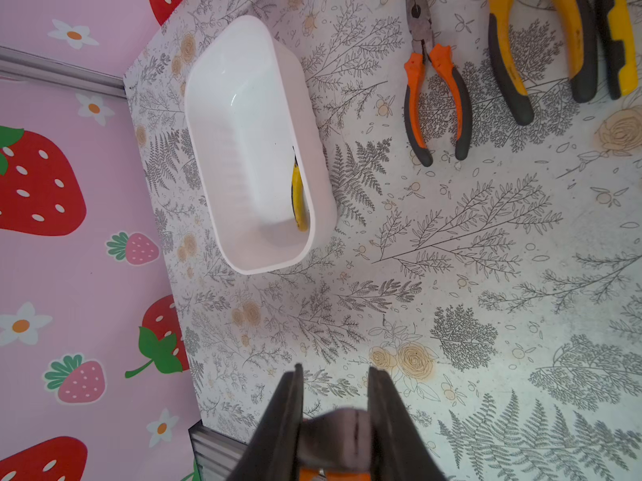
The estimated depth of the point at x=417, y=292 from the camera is 11.2 in.
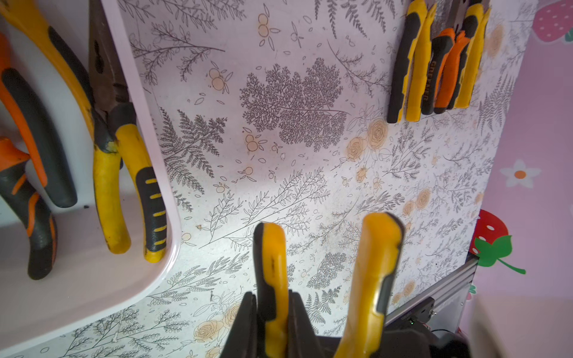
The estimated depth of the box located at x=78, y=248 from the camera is 6.3 in.
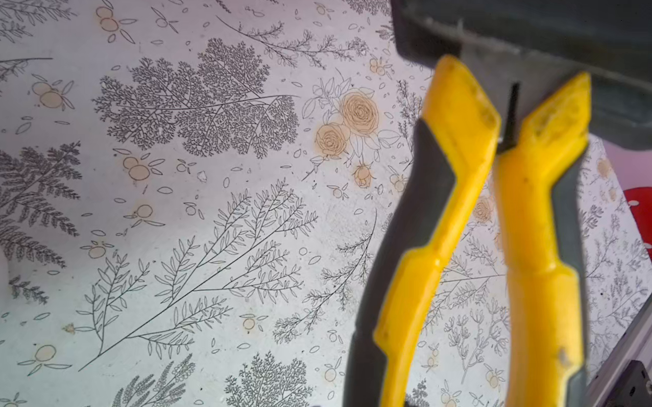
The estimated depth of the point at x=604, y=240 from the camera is 15.5 in.
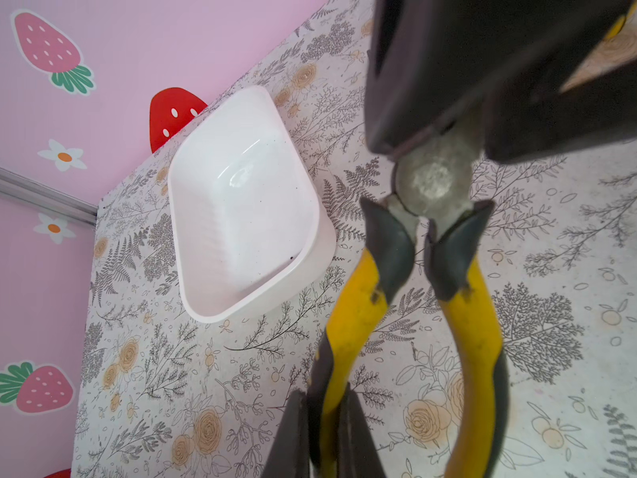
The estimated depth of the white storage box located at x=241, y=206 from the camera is 13.8 in.
